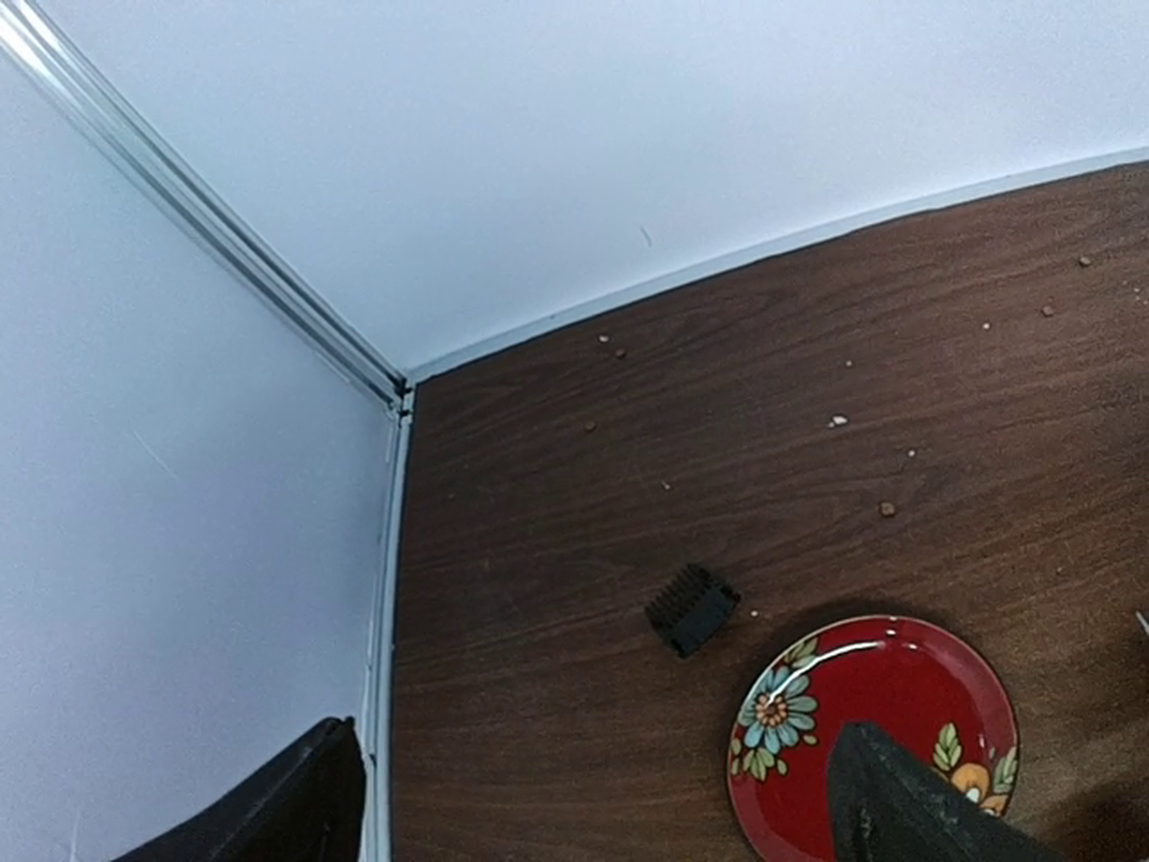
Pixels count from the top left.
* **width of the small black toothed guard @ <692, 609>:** 0.052 m.
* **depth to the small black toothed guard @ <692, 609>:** 0.355 m.
